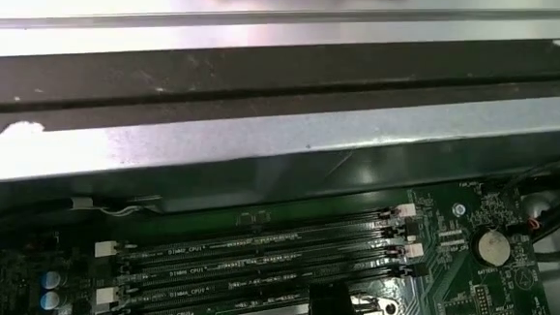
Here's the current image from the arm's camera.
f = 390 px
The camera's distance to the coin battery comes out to 21.6 centimetres.
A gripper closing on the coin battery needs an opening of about 2.1 centimetres.
